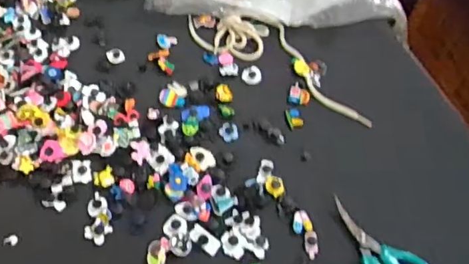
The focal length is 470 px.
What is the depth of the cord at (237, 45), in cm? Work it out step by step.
Opposite edges: (188, 32), (370, 120)
Real size ≈ 30.0 cm
Size in the image = √((370 − 188)² + (120 − 32)²) = 202 px
Depth = focal length × real size ÷ size in the image = 470 × 30.0 ÷ 202 = 69.8 cm
